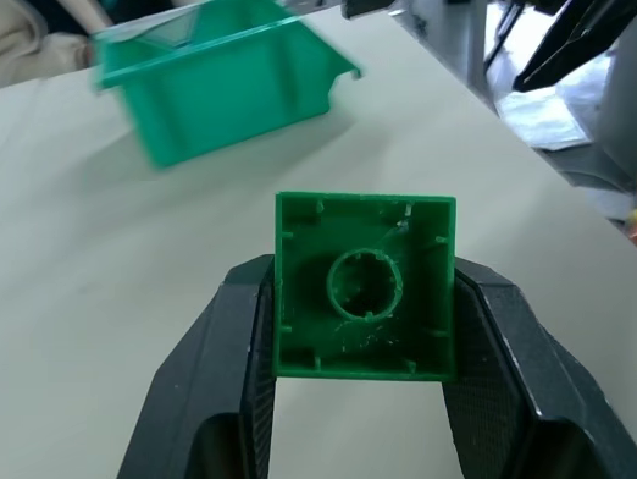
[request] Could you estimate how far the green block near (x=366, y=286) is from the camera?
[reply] approx. 0.087 m
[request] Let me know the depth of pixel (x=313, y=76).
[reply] approx. 0.346 m
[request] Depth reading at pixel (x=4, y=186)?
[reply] approx. 0.407 m
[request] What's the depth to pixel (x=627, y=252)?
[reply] approx. 0.219 m
